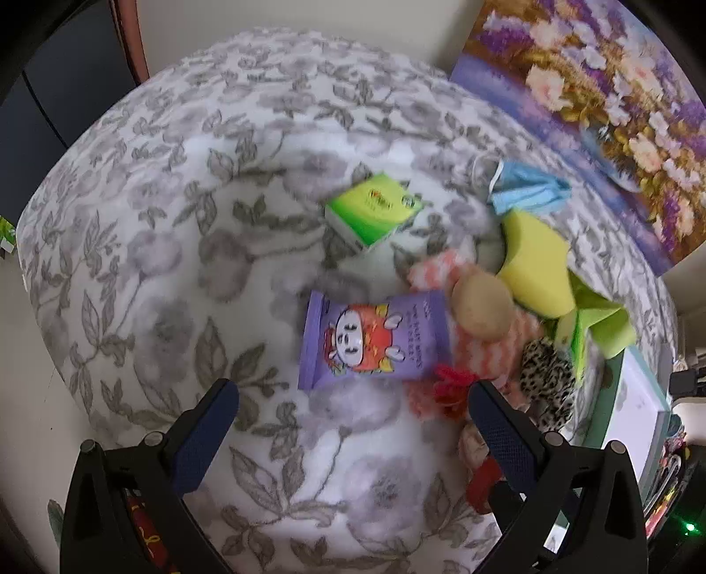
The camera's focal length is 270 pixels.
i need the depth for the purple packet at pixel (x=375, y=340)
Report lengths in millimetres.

about 161 mm

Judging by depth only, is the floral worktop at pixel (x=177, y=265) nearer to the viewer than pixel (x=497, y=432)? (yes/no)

no

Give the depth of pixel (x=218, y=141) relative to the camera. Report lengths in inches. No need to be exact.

about 9 in

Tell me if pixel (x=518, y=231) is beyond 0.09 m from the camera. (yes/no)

yes

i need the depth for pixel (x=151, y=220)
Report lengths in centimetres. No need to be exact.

about 19 cm

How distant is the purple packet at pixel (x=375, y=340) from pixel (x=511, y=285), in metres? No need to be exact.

about 0.12 m

